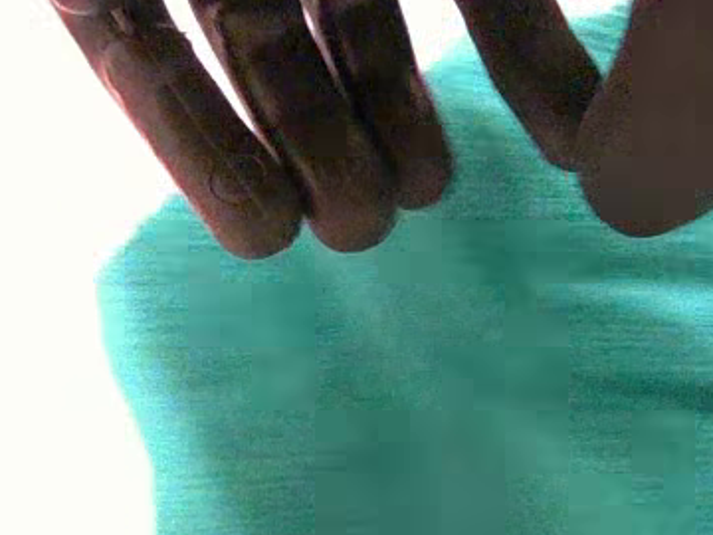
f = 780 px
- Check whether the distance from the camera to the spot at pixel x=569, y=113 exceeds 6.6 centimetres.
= Yes.
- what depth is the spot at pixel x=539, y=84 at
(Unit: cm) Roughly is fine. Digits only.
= 13
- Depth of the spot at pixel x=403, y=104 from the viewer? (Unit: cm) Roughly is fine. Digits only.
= 13
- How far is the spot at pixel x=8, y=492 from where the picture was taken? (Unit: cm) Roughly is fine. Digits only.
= 22
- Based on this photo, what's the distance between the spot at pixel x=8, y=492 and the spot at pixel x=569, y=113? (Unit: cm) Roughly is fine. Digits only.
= 18
